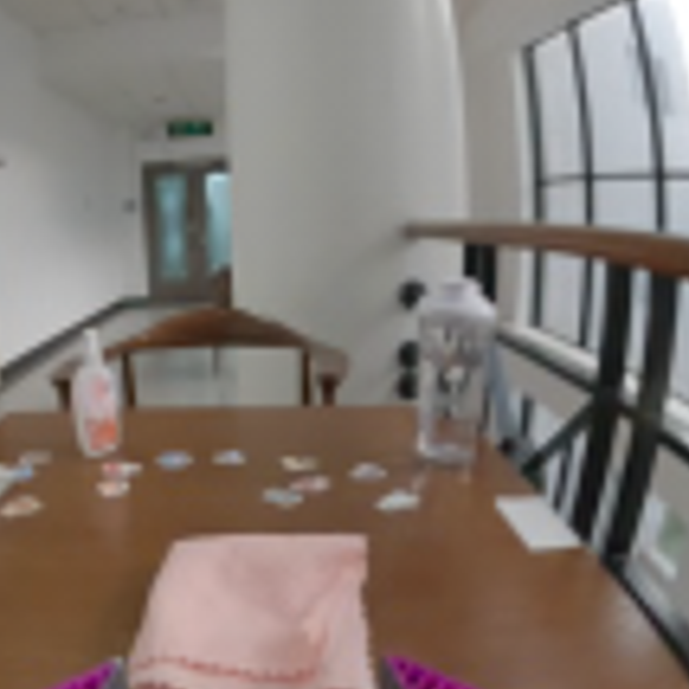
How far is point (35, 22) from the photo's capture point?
3.87m

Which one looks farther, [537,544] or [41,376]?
[41,376]

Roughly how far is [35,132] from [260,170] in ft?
12.42

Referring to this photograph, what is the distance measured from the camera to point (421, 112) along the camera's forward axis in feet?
5.63

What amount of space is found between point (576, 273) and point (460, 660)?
5.84m

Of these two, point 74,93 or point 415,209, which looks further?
point 74,93

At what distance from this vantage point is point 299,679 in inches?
11.18

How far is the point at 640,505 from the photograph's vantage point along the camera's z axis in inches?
24.49

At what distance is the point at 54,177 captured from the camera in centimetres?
483.7

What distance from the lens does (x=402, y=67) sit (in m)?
1.68

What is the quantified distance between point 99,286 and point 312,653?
663.1cm

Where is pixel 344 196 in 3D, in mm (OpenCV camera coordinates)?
(13, -460, 1706)

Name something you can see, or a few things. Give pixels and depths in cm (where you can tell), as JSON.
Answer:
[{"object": "pink towel", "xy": [254, 621], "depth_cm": 33.6}, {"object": "clear bottle", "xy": [460, 389]}, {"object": "white bottle", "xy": [99, 402], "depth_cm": 60.7}]

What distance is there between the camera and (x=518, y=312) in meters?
6.13

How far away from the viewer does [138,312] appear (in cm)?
665.7

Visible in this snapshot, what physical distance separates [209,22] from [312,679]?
5.42m

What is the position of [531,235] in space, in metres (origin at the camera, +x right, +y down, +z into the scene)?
(0.309, -0.187, 0.881)

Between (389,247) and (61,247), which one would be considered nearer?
(389,247)
